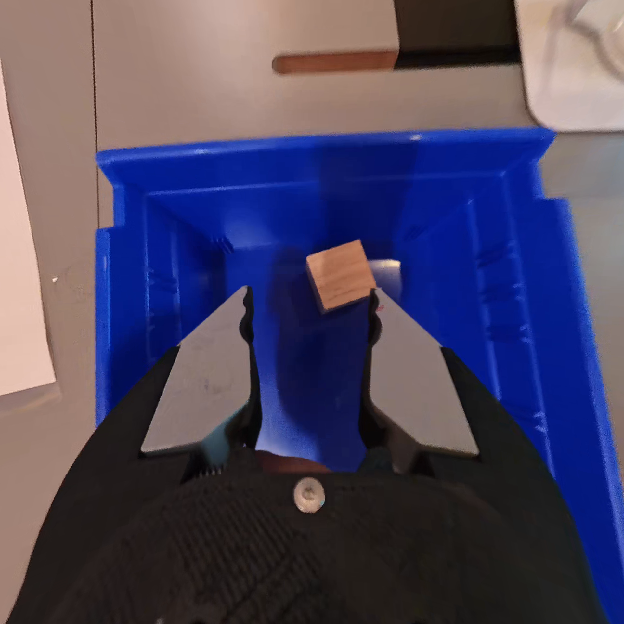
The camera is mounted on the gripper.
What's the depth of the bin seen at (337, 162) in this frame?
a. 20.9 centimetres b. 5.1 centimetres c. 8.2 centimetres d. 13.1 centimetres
d
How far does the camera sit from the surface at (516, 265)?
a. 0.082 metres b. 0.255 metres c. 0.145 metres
c
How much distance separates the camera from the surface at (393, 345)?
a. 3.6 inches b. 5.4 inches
a
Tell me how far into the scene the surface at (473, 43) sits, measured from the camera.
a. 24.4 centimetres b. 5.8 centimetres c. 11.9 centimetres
a
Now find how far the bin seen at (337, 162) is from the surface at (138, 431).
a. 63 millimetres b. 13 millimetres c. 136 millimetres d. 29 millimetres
c
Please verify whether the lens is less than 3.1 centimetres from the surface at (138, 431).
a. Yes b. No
b
